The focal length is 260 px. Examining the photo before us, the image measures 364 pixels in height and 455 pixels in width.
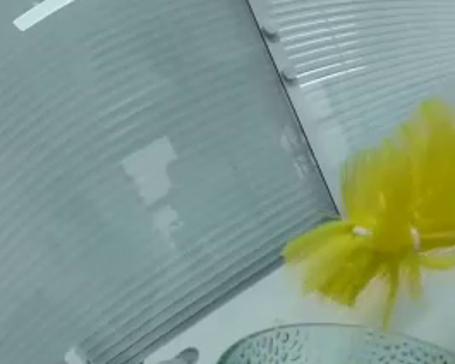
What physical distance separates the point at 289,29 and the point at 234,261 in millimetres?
510

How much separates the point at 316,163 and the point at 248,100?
19.6 cm

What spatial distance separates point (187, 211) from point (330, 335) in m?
0.470

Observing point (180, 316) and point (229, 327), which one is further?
point (180, 316)

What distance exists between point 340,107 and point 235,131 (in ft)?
0.811

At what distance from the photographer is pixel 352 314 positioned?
26.1 cm

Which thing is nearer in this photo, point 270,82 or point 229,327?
point 229,327

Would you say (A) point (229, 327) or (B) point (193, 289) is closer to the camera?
(A) point (229, 327)

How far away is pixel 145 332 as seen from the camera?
0.529 metres

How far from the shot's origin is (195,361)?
0.365 metres

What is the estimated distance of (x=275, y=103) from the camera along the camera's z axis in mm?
554

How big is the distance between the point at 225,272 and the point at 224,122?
0.990 feet

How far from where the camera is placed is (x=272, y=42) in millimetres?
533

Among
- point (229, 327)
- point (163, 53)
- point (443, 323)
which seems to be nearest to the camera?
point (443, 323)

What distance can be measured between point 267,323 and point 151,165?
34.9 centimetres

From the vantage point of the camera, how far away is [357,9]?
0.567 m

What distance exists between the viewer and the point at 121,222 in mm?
524

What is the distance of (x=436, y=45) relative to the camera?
1.966 ft

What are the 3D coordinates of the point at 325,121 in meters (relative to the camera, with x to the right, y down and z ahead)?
(0.207, -0.145, 0.566)

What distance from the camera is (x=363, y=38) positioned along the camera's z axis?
573 mm

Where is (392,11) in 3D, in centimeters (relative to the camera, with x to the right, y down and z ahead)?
(38.1, -50.2, 57.9)

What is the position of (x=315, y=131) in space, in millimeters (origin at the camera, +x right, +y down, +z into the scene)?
(178, -115, 549)

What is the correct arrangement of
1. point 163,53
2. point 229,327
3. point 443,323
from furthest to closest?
point 163,53 > point 229,327 > point 443,323
